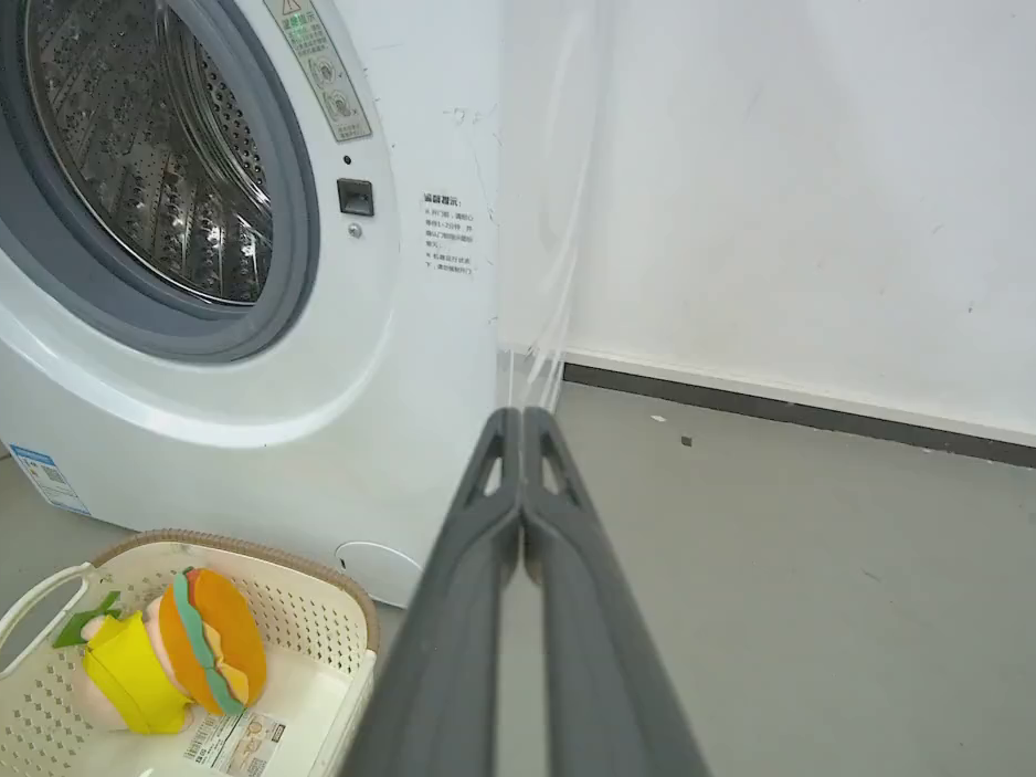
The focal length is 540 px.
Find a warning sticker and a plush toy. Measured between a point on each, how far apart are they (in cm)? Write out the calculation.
Warning sticker: pixel (235, 738), depth ~ 52.2 cm
Plush toy: pixel (172, 659), depth ~ 48.8 cm
Difference in the image plane ~ 10.4 cm
Depth difference = 52.2 - 48.8 = 3.4 cm
Straight-line distance = sqrt(difference in the image plane**2 + depth difference**2) = sqrt(10.4**2 + 3.4**2) = 10.9 cm
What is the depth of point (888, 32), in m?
0.606
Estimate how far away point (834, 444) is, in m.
0.894
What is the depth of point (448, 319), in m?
0.360
